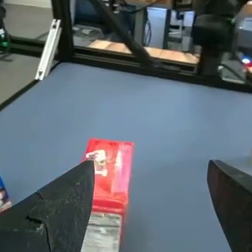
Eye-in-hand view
What three-part shift, in the hand's frame, reaches the red box at pixel (106, 194)?
A: 3.0 centimetres to the left, 5.3 centimetres down, 6.0 centimetres forward
B: 3.0 centimetres to the right, 5.3 centimetres down, 6.0 centimetres forward
C: 3.0 centimetres to the left, 5.3 centimetres up, 6.0 centimetres forward
D: 3.0 centimetres to the right, 5.3 centimetres up, 6.0 centimetres forward
Answer: A
